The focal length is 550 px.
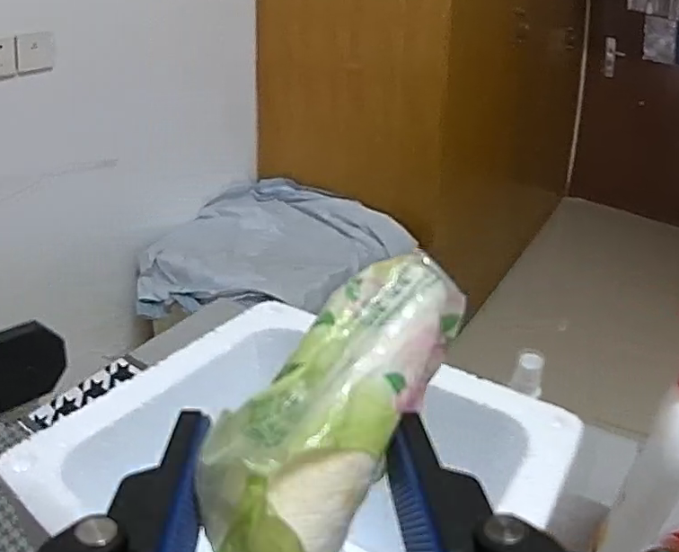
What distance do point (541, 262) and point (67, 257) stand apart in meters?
2.13

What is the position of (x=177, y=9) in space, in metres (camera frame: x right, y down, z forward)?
(-0.390, -0.662, 1.206)

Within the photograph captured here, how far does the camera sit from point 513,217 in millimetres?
2249

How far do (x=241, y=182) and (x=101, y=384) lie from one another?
1.21 meters

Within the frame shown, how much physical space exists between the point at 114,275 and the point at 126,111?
0.40 metres

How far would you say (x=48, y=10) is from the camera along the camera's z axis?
3.024ft

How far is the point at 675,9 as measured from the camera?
2685mm

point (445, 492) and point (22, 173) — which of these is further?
point (22, 173)

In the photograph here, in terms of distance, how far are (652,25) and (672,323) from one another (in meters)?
1.99

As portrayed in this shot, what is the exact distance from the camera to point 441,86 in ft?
4.15

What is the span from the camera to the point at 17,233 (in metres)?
1.02

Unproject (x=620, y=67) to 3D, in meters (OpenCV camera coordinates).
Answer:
(1.830, -1.333, 3.045)

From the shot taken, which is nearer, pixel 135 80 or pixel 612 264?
pixel 135 80

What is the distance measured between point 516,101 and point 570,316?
885 mm

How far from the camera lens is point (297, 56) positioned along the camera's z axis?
1440 mm

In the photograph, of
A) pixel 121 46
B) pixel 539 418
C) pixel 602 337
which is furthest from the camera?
pixel 602 337

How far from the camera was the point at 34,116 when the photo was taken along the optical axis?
0.98 metres

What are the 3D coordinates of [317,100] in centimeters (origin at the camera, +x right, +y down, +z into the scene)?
(-5.6, -48.3, 146.4)

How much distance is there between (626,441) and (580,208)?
3.29 meters

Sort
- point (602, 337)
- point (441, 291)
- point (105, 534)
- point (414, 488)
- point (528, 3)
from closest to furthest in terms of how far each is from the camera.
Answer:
point (105, 534) → point (414, 488) → point (441, 291) → point (528, 3) → point (602, 337)

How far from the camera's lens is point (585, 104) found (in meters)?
3.27

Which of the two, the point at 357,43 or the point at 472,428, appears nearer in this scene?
the point at 472,428

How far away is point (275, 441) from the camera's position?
0.10 m
